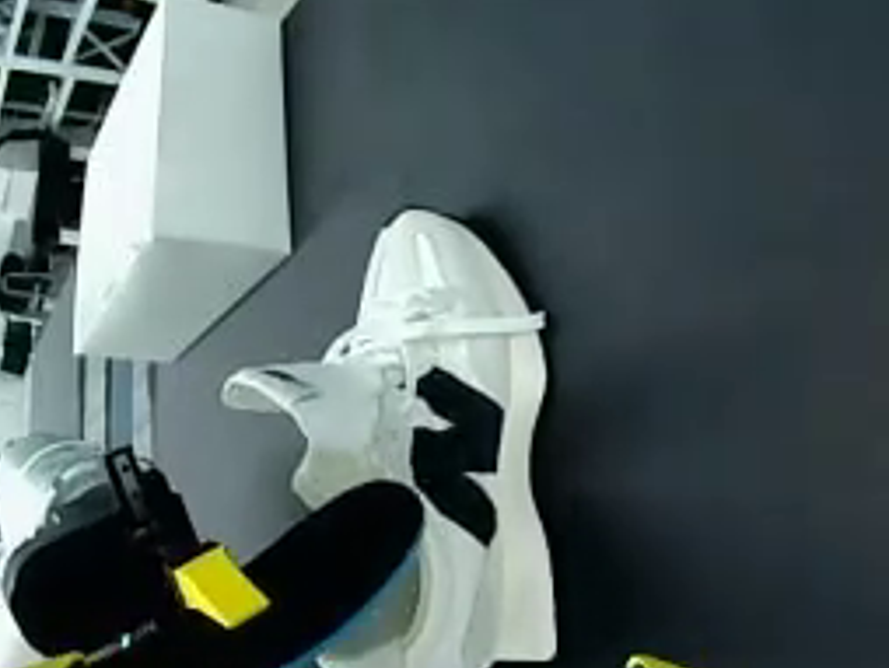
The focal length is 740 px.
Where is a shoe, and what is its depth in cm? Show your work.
Location: (428, 389)
Endpoints: (361, 300), (494, 661)
Size in the image = √((494 − 361)² + (661 − 300)²) = 385 px
Physical size ≈ 21.9 cm
Depth = focal length × physical size / size in the image = 740 × 21.9 / 385 = 42.1 cm
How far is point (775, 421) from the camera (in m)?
0.284
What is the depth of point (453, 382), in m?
0.396
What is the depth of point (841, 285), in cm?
25.7
